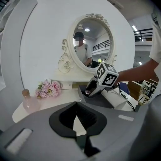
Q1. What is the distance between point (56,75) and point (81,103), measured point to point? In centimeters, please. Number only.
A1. 36.8

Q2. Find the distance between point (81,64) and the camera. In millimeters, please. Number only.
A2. 424

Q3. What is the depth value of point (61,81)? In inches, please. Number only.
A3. 12.3

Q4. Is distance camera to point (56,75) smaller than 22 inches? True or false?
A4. True.

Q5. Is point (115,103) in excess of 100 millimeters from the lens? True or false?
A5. True.

